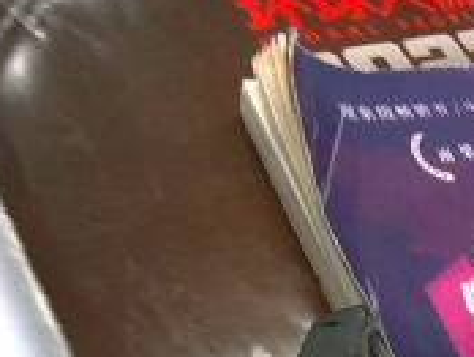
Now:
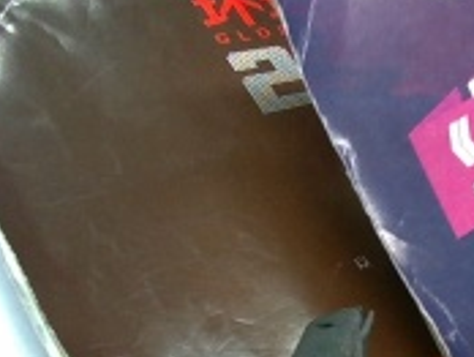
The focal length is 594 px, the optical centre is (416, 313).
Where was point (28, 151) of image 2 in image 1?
[60, 174]
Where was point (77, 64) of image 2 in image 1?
[113, 73]
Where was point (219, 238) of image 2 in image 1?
[269, 271]
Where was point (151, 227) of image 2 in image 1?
[195, 260]
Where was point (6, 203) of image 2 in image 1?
[36, 234]
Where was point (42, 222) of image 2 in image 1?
[75, 256]
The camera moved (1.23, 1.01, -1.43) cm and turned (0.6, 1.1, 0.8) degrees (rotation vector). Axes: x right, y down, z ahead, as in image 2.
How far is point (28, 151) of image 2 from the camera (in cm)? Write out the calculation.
Same point in image 1: (60, 174)
Lens distortion: small
With the camera's turn undone = (60, 174) rotated by (-0.6, -1.1, -0.8) degrees = (43, 184)
Parallax in y = 184 - 151 = 33 px
Pixels from centre = 184 - 313 = -129 px
Depth = (focal length * move down - pixels from centre * move ahead) / parallax = (594 * 1.01 - (-129) * (-1.43)) / 33 = (599.94 - 184.47) / 33 = 415.47 / 33 = 12.6 cm
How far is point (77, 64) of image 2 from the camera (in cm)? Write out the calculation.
Same point in image 1: (113, 73)
Lens distortion: small
With the camera's turn undone = (113, 73) rotated by (-0.6, -1.1, -0.8) degrees = (96, 82)
Parallax in x = 96 - 77 = 19 px
Pixels from centre = 96 - 416 = -320 px
Depth = (focal length * move right - pixels from centre * move ahead) / parallax = (594 * 1.23 - (-320) * (-1.43)) / 19 = (730.62 - 457.6) / 19 = 273.02 / 19 = 14.4 cm
